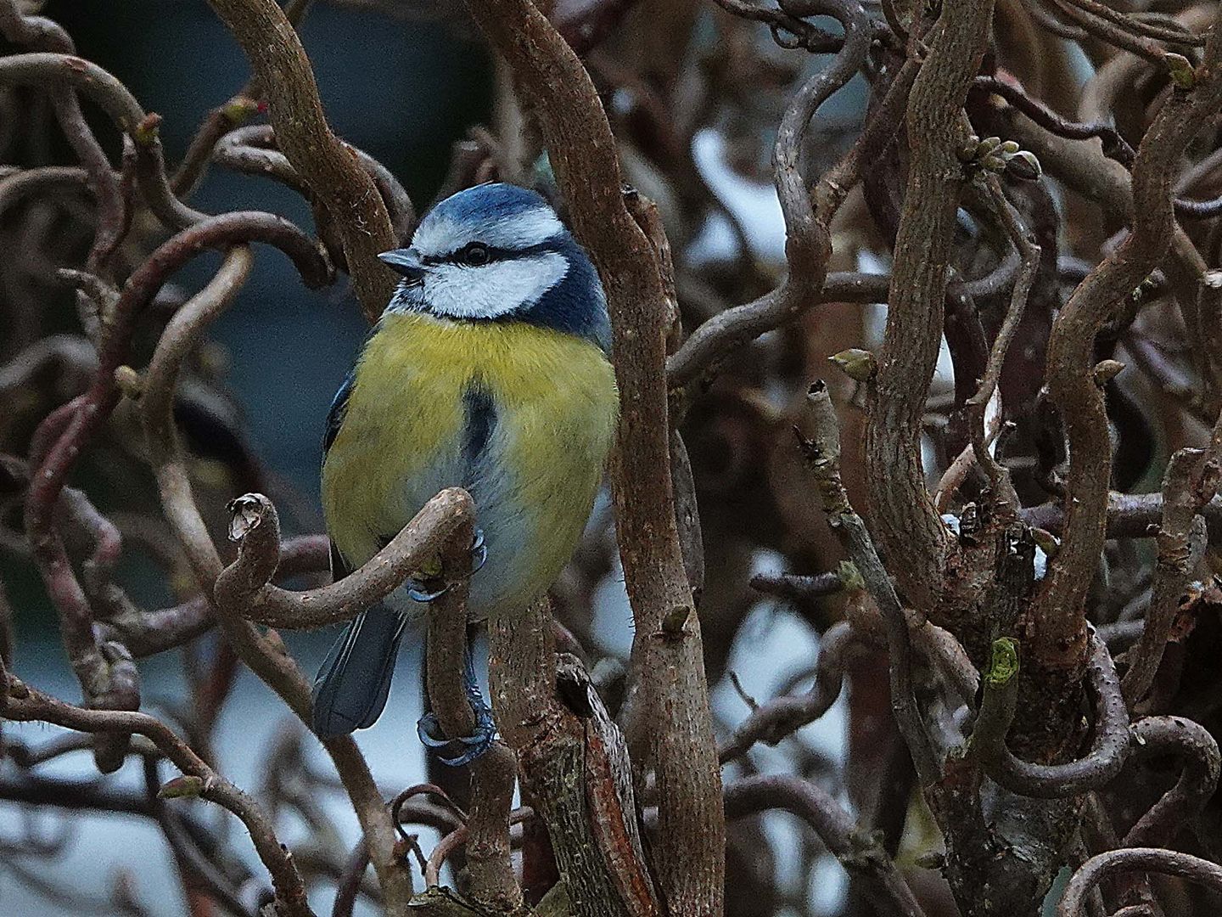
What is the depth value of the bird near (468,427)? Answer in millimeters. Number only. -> 444
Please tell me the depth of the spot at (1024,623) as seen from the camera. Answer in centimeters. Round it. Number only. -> 39
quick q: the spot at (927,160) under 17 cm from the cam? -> No.
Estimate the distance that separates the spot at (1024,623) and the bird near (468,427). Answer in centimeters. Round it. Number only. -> 11
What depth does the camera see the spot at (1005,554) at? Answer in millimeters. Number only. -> 391
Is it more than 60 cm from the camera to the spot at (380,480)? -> No.
